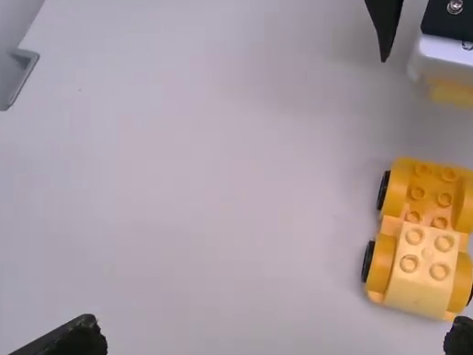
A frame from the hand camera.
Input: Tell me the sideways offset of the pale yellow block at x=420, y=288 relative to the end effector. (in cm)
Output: Right: 8.1 centimetres.
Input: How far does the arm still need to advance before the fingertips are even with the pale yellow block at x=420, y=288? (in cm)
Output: 8.7 centimetres.
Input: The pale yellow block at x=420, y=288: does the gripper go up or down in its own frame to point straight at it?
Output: Down.
